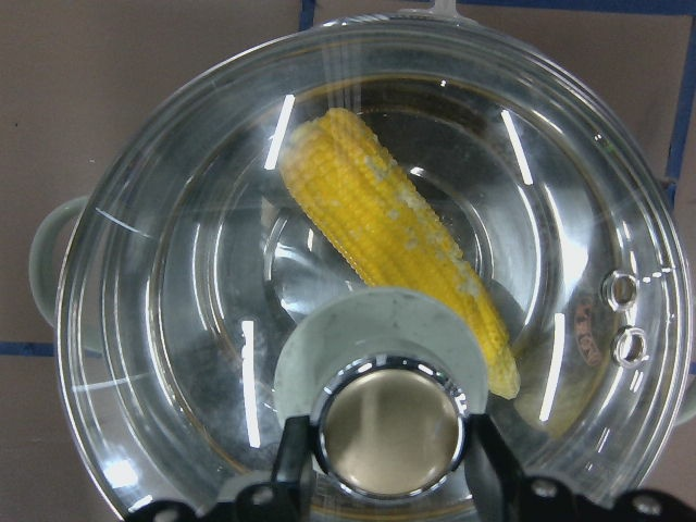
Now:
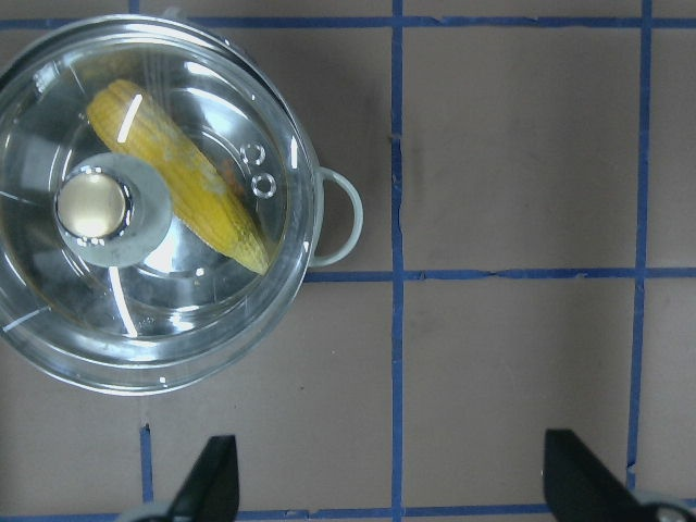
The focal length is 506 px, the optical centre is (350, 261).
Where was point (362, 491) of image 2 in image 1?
out of view
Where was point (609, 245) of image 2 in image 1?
out of view
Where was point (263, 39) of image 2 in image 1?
[500, 25]
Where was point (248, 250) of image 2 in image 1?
[502, 374]
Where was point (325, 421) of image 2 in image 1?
out of view
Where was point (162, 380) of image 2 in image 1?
out of view
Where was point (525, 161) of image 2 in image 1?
out of view
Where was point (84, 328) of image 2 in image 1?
hidden
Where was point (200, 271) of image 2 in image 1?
hidden
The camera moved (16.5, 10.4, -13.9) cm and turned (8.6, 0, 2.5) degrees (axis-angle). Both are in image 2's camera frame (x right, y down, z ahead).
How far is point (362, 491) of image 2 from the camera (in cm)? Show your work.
Match in image 1: out of view, so can't triangulate
Depth by eye ≈ 49.8 cm
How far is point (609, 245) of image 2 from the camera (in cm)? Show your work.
Match in image 1: out of view, so can't triangulate
Depth by eye ≈ 48.5 cm
